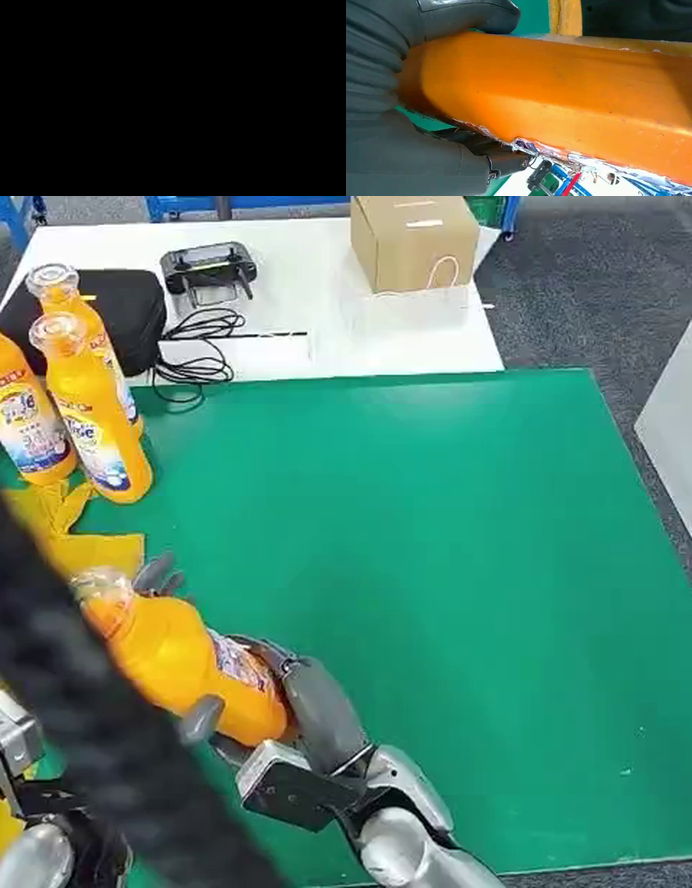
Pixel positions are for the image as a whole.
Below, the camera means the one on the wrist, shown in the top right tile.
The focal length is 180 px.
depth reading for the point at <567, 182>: 7.4 feet
